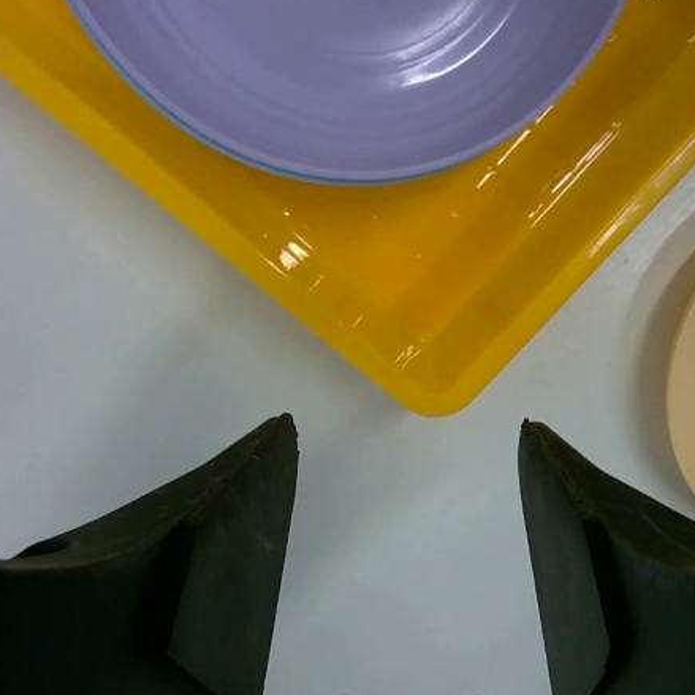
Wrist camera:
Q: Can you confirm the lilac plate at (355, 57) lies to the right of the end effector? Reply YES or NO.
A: NO
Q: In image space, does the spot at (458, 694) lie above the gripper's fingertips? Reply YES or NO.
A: NO
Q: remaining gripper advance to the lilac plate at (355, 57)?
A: 15.7 cm
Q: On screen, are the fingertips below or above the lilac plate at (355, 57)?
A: below
